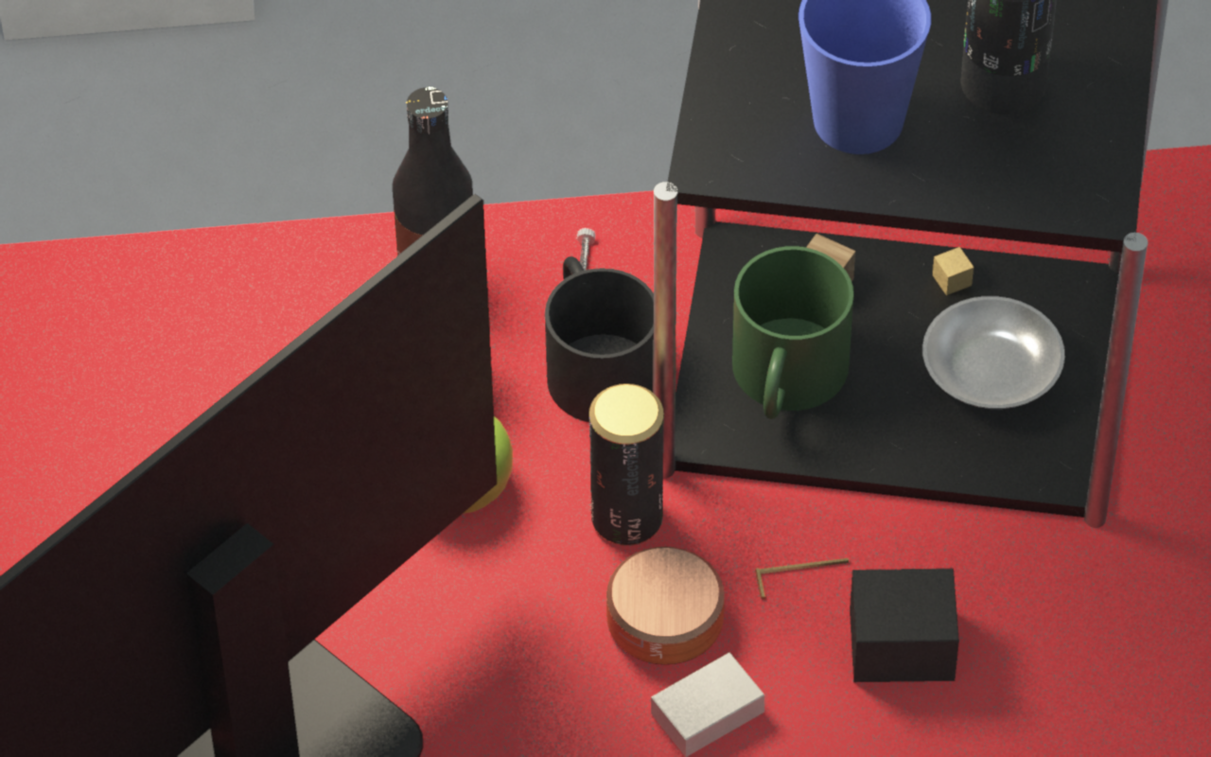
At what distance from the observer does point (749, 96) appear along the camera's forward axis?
114.30 inches

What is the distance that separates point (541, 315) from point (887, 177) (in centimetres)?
42.7

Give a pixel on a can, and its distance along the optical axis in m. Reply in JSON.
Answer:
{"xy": [626, 464], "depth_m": 2.980}

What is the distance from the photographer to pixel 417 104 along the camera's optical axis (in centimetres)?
302.2

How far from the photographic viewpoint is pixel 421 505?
2.916 meters

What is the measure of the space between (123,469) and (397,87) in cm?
151.9

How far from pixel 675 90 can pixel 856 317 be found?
1422 millimetres

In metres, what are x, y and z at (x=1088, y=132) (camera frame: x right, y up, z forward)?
(0.334, 0.170, 2.880)

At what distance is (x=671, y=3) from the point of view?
15.246ft

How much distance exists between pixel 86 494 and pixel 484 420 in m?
0.356

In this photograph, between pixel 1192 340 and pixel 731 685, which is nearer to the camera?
pixel 731 685

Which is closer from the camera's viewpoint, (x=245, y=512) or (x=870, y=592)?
(x=245, y=512)

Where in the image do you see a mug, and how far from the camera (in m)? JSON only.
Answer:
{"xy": [792, 328], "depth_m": 3.166}

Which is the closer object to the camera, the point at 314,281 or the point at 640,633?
the point at 640,633

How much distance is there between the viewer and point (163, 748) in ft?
9.277

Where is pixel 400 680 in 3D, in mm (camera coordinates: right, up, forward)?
(-147, -217, 2994)

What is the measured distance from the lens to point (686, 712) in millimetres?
2948

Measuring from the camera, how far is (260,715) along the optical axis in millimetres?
2850

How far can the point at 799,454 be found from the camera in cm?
309.8
